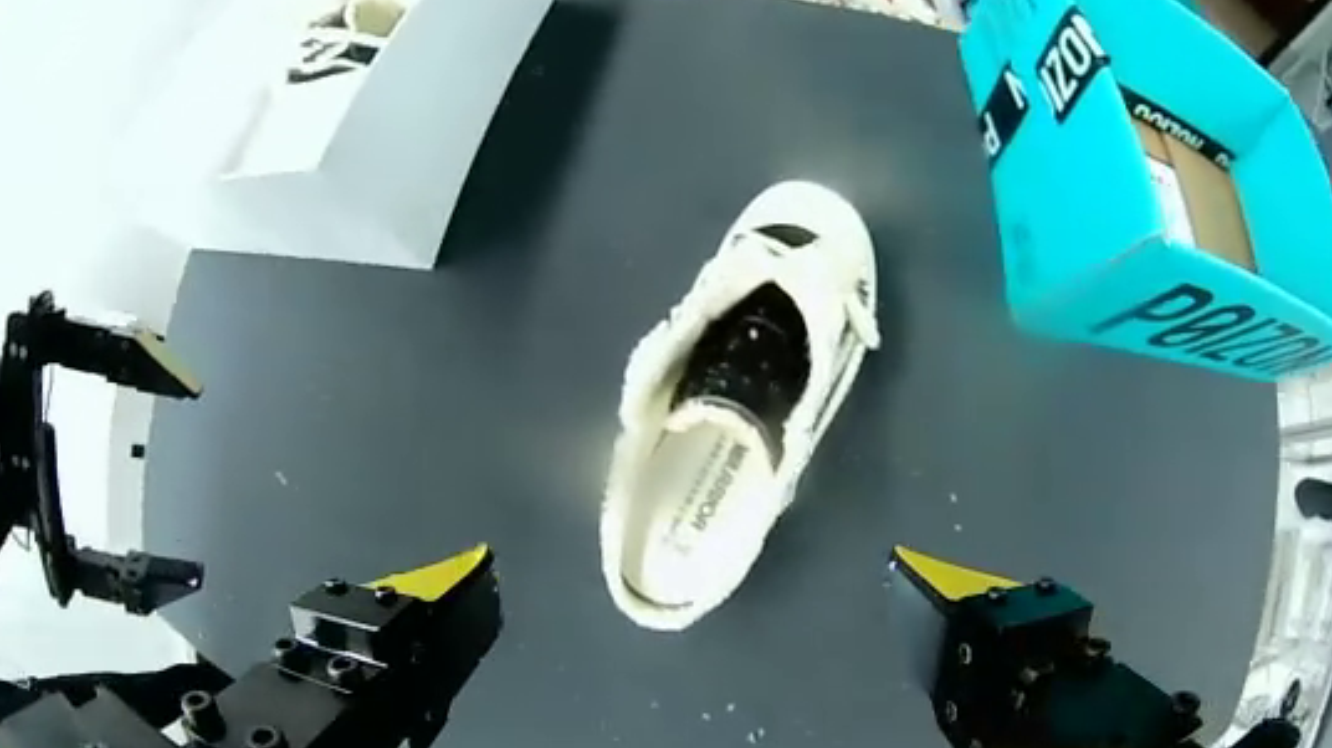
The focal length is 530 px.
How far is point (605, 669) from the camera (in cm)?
28.0
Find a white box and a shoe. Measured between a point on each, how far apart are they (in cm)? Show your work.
White box: pixel (396, 85), depth ≈ 24.0 cm
Shoe: pixel (734, 423), depth ≈ 22.0 cm
Gap in the image plane ≈ 27.4 cm
Depth gap = 24.0 - 22.0 = 2.0 cm
Total distance = sqrt(gap in the image plane^2 + depth gap^2) = sqrt(27.4^2 + 2.0^2) = 27.5 cm
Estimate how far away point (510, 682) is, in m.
0.279
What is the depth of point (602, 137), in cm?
35.3
